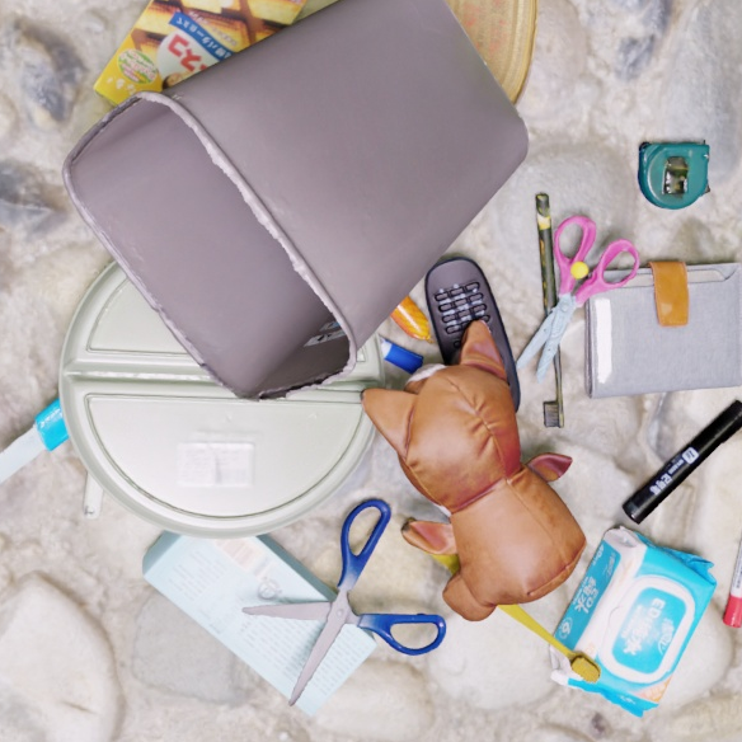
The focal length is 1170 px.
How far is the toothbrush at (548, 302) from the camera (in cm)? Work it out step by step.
Edges: (545, 192), (554, 427)
Real size parallel to the image plane ≈ 18.4 cm
Apparent size = √((554 − 545)² + (427 − 192)²) = 235 px
Distance = focal length × real size / apparent size = 1170 × 18.4 / 235 = 91.6 cm
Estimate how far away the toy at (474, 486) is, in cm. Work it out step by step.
Edges: (412, 380), (545, 596)
Real size parallel to the image plane ≈ 18.8 cm
Apparent size = √((545 − 412)² + (596 − 380)²) = 254 px
Distance = focal length × real size / apparent size = 1170 × 18.8 / 254 = 86.6 cm
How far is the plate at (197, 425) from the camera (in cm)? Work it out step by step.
Edges: (60, 363), (366, 453)
Real size parallel to the image plane ≈ 22.6 cm
Apparent size = √((366 − 60)² + (453 − 363)²) = 319 px
Distance = focal length × real size / apparent size = 1170 × 22.6 / 319 = 82.9 cm
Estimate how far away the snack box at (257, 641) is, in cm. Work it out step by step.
Edges: (162, 532), (343, 683)
Real size parallel to the image plane ≈ 17.6 cm
Apparent size = √((343 − 162)² + (683 − 532)²) = 236 px
Distance = focal length × real size / apparent size = 1170 × 17.6 / 236 = 87.3 cm
